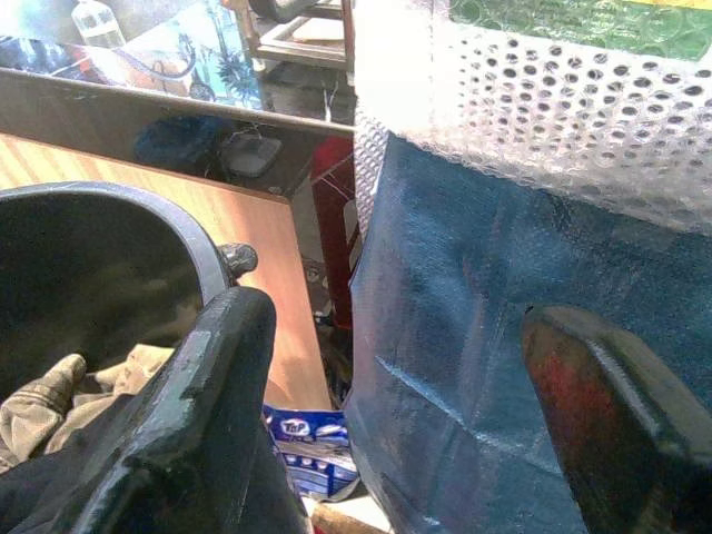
does the camera sit more than 3.9 cm from the point at <246, 353> Yep.
does the camera sit more than 26 cm from the point at <464, 107> Nope.
does the camera sit more than 8 cm from the point at <673, 62> Yep.
does the camera sit more than 4.7 cm from the point at <225, 306> Yep.
does the camera sit more than 12 cm from the point at <455, 184> Yep.
does the camera sit more than 24 cm from the point at <394, 377> Yep.
